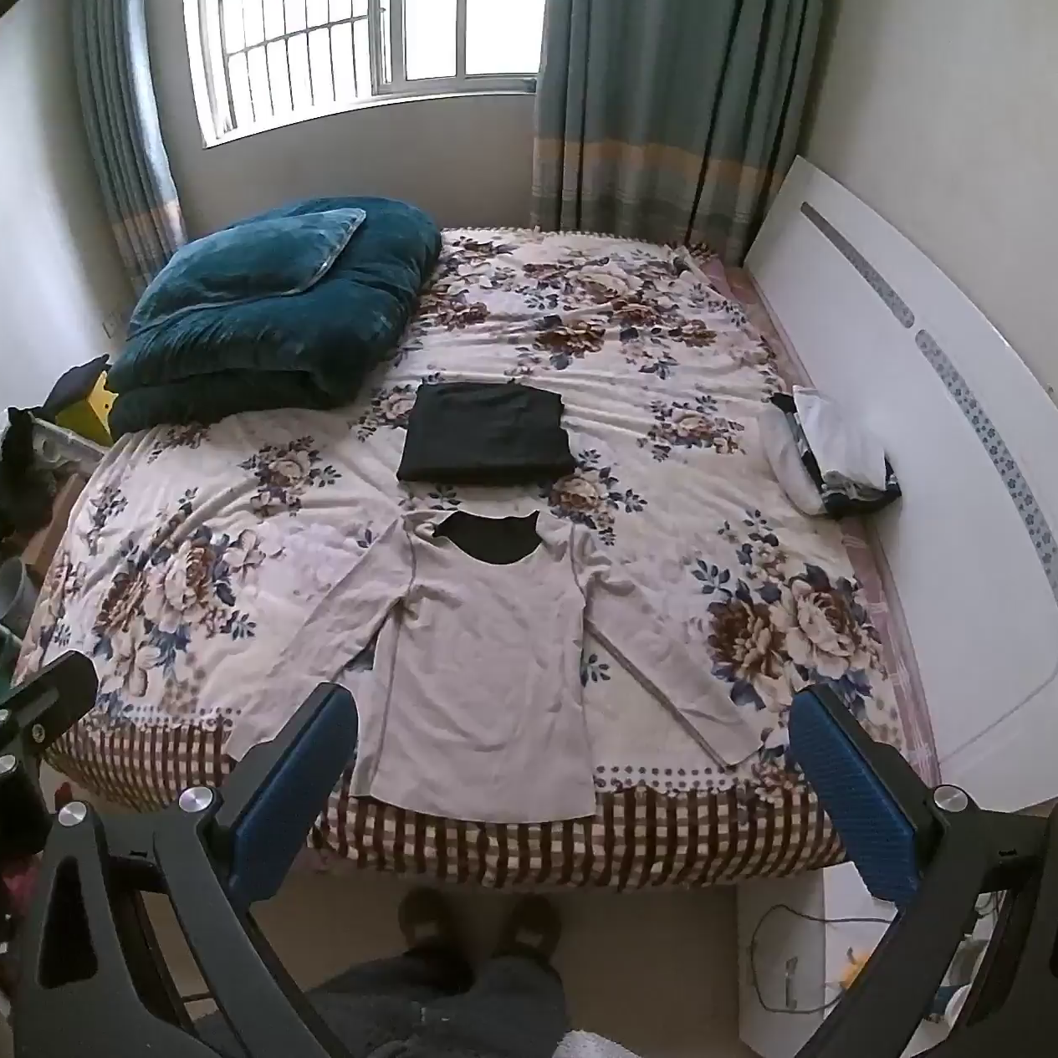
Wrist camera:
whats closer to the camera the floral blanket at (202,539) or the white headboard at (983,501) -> the white headboard
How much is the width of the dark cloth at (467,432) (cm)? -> 30.8 centimeters
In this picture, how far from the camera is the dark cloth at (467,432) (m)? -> 0.957 meters
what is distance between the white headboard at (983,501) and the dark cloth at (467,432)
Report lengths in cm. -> 96.1 centimeters
